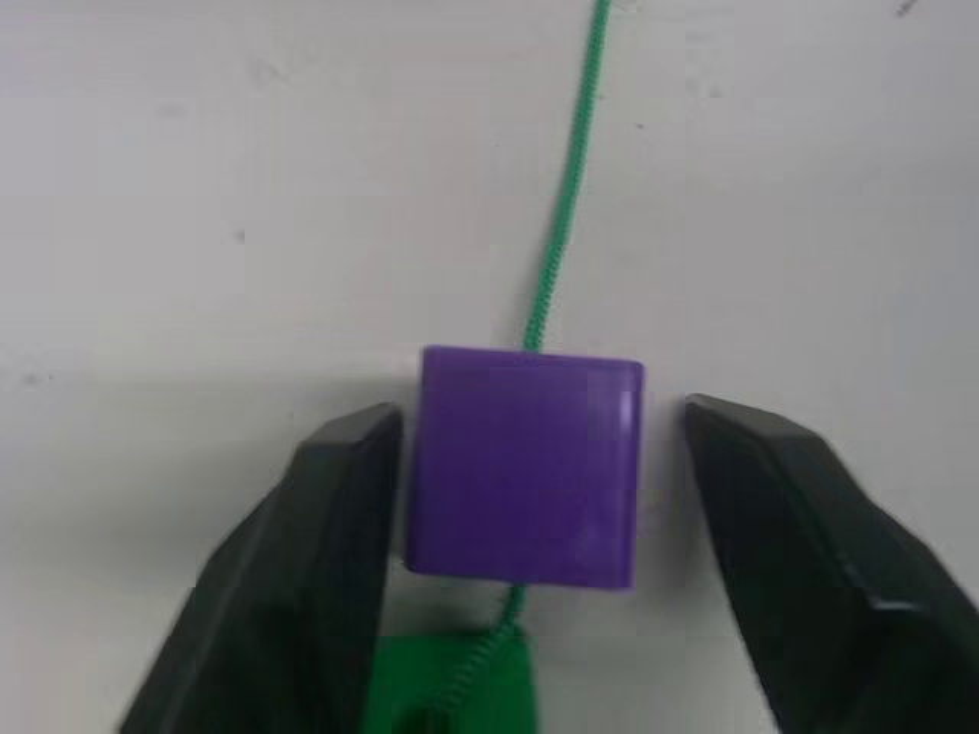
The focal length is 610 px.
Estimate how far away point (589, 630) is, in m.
0.094
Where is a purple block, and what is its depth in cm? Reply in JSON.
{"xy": [528, 436], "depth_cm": 7.9}
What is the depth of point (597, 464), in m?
0.082
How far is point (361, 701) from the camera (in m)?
0.073
